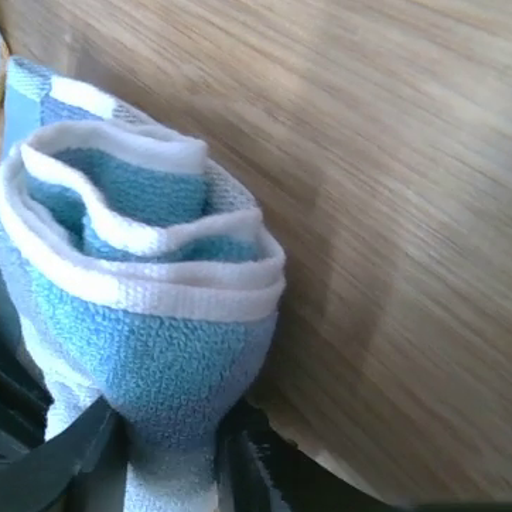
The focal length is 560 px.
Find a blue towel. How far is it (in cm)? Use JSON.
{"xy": [140, 262], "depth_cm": 10.1}
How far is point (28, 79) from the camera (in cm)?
13.5
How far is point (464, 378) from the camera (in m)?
0.094
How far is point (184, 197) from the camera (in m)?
0.111
